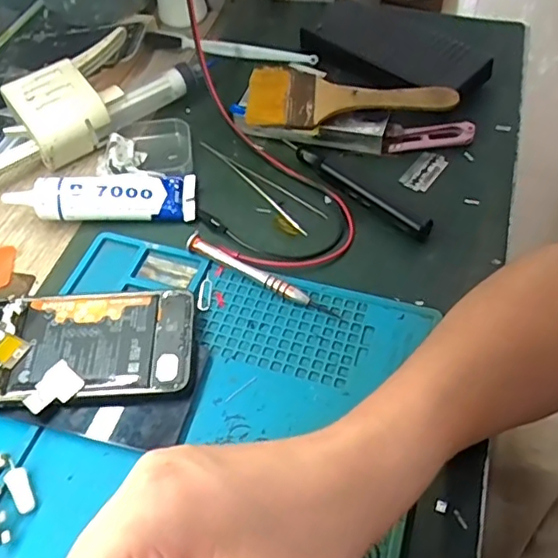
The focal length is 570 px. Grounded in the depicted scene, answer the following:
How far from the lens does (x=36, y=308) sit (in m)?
0.364

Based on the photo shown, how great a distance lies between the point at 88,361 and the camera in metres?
0.339

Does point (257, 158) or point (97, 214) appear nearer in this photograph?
point (97, 214)

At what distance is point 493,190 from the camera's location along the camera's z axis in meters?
0.420

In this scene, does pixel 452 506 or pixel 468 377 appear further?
pixel 452 506

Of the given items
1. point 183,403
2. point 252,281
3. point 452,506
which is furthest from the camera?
point 252,281

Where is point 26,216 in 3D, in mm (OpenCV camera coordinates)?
(-197, -49, 442)

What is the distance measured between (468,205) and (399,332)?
0.127 metres

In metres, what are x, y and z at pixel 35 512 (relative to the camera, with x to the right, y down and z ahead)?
(-0.130, 0.124, 0.303)

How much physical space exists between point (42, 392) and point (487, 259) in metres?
0.294

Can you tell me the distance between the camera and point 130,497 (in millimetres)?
187

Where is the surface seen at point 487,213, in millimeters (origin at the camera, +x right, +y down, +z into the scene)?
(152, -48, 413)

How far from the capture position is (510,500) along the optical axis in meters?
0.535

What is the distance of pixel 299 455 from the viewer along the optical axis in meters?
0.210

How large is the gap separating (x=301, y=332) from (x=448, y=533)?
140 mm

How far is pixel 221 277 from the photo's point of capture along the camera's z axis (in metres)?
0.389

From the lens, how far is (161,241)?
413mm

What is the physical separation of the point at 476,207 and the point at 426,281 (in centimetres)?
8.1

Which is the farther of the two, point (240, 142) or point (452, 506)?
point (240, 142)

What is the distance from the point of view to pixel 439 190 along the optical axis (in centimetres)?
43.0

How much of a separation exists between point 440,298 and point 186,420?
0.177 metres

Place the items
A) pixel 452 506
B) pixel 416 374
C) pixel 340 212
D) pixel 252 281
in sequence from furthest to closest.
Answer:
pixel 340 212 → pixel 252 281 → pixel 452 506 → pixel 416 374

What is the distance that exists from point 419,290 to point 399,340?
0.042 meters
